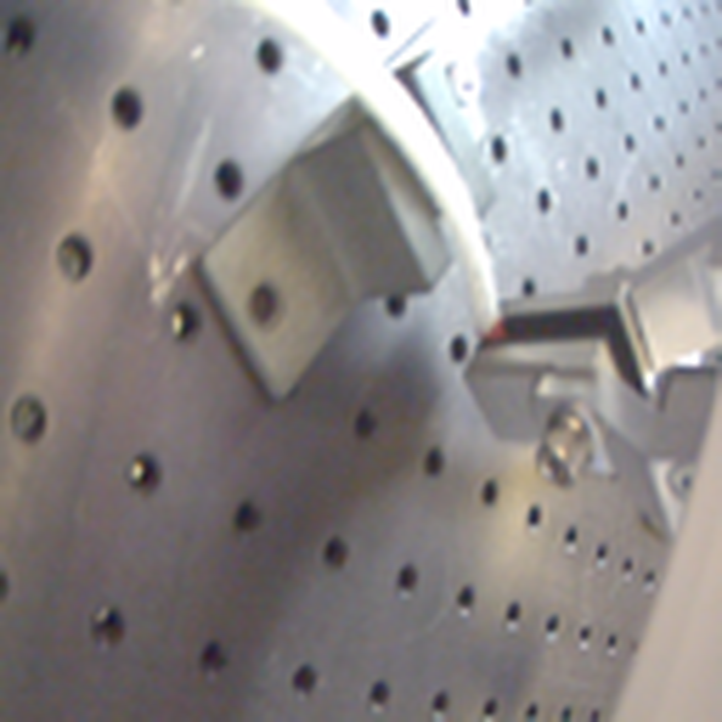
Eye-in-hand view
- What distance separates the spot at (70, 42) from the camera? Use a full sentence.
- The distance between the lens and the spot at (70, 42) is 99 mm.
- Say which is nearer to the lens: the spot at (408, 555) or the spot at (211, 657). Use a full sentence.
- Looking at the spot at (408, 555) and the spot at (211, 657), the camera sits closer to the spot at (211, 657).
- Of the spot at (662, 47) and the spot at (166, 510), which sits deeper in the scene? Use a full sentence.
- For the spot at (662, 47) versus the spot at (166, 510), the deeper object is the spot at (662, 47).
- distance from camera to the spot at (211, 375)? Use a full sentence.
- The range from the camera to the spot at (211, 375) is 120 mm.
- distance from camera to the spot at (408, 437)? Use a full sentence.
- Relative to the camera, the spot at (408, 437) sits at a depth of 153 mm.
